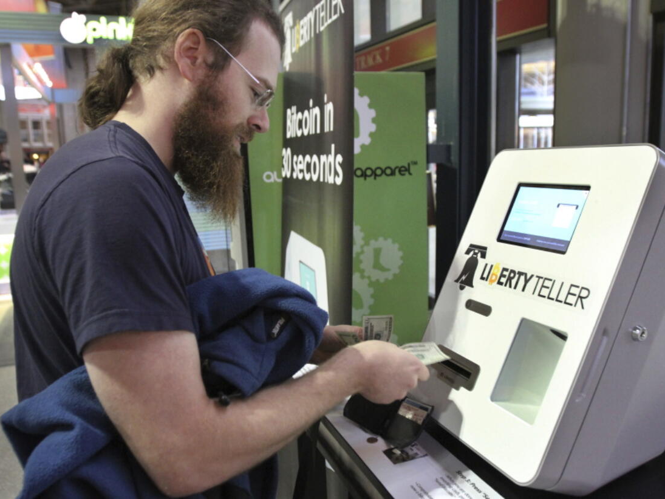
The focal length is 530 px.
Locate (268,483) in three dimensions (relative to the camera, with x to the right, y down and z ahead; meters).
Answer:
(-0.11, 0.42, 0.95)

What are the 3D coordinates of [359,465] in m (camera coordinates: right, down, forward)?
(0.05, 0.39, 0.95)

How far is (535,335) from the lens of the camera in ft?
3.20

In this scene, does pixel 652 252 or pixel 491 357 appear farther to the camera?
pixel 491 357

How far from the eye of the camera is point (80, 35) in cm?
586

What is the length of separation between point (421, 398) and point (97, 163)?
28.7 inches

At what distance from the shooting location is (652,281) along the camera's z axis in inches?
31.3

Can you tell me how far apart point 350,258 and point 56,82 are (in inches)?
491

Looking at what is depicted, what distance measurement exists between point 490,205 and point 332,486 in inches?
27.3

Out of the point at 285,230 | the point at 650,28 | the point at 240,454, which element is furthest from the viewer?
the point at 650,28

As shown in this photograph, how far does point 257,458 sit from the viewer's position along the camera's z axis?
755 millimetres

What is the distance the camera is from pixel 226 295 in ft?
2.60

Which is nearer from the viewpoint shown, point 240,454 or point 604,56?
point 240,454

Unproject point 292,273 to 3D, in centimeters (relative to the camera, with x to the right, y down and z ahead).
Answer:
(-15, 9, 195)

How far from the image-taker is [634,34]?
2.54 meters

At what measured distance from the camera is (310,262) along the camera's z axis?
1675mm

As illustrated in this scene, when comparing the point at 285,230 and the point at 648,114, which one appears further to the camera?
the point at 648,114

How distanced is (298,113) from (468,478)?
1.21m

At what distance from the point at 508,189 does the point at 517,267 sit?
0.18m

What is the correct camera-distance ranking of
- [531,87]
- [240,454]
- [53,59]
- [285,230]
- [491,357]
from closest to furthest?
1. [240,454]
2. [491,357]
3. [285,230]
4. [531,87]
5. [53,59]

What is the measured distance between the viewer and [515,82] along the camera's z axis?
3.78 meters

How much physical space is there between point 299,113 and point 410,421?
1.07m

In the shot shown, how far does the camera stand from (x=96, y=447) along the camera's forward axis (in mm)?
690
